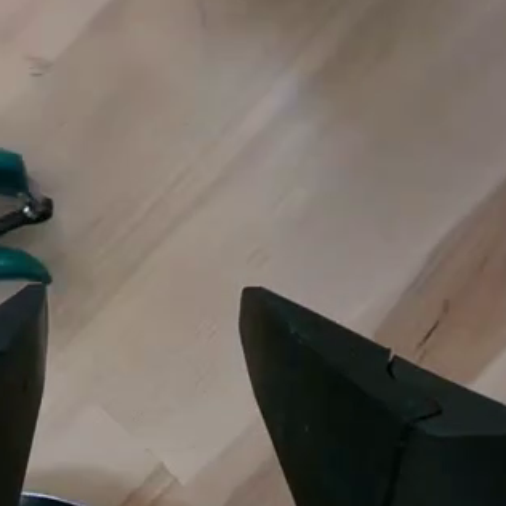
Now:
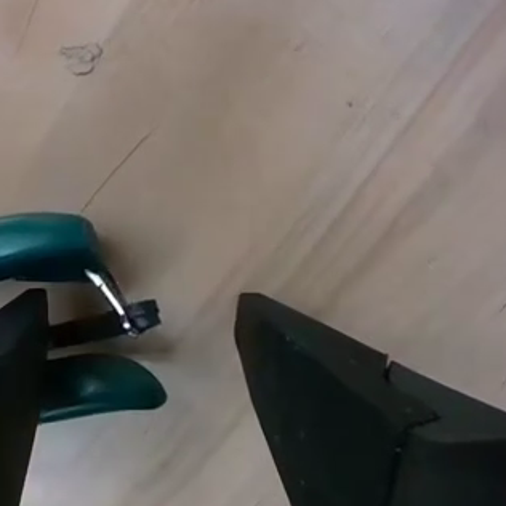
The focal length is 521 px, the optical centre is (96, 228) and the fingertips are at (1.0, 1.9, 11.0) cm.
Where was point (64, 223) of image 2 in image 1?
[9, 151]
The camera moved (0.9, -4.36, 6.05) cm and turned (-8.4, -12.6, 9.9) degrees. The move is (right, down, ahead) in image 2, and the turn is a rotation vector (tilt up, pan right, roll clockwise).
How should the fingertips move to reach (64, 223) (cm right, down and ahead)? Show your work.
In image 1: (9, 151)
Lens distortion: small
Without the rotation = (9, 151) rotated by (8.4, 12.6, -9.9) degrees = (104, 79)
Parallax in y = 79 - 223 = -144 px
Pixels from centre = 79 - 228 = -149 px
Depth = (focal length · move down - pixels from centre · move ahead) / parallax = (521 · (-4.36) - (-149) · 6.05) / (-144) = (-2271.56 - (-901.45)) / (-144) = -1370.11 / (-144) = 9.5 cm
Right of the camera = (x - centre x) · depth / focal length = (64 - 96) · 9.5 / 521 = -0.6 cm
Down from the camera = (y - centre y) · depth / focal length = (223 - 228) · 9.5 / 521 = -0.1 cm
Offset = (right, down, depth) - fingertips = (-0.6, -0.1, 9.5) - (1.0, 1.9, 11.0) = (-1.6, -2.0, -1.5) cm
Is that point where the fingertips would close? no
